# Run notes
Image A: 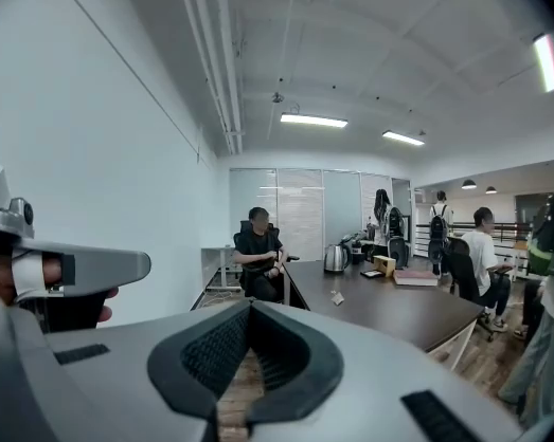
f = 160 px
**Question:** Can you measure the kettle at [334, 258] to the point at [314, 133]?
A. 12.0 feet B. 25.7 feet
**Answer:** A

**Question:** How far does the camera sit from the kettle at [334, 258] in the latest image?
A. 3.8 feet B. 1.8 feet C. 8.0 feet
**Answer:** A

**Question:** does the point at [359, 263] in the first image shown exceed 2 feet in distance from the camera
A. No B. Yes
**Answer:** B

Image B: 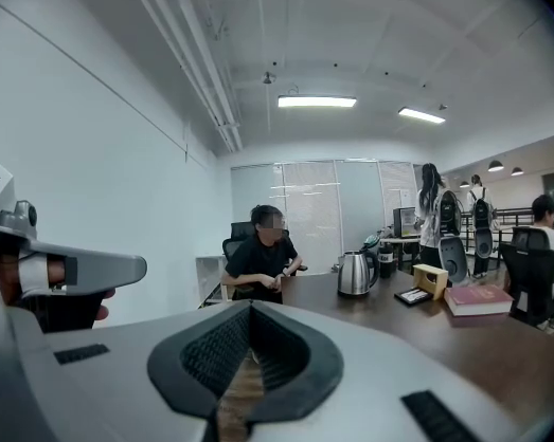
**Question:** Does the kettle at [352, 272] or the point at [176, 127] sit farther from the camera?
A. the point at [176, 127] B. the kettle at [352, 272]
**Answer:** A

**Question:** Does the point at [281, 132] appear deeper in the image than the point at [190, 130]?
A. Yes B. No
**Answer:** A

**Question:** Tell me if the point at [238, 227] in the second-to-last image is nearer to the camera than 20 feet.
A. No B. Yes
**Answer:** B

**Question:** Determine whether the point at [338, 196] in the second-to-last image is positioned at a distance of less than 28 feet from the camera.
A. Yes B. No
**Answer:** A

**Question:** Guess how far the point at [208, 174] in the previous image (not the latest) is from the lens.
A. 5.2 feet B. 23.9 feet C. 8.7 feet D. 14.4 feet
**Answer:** C

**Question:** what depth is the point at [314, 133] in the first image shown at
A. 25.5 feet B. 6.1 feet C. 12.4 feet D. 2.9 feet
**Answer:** C

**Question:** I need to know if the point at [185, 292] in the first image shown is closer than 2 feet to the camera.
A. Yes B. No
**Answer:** B

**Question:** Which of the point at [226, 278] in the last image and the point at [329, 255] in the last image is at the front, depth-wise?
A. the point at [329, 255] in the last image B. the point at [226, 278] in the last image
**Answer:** B

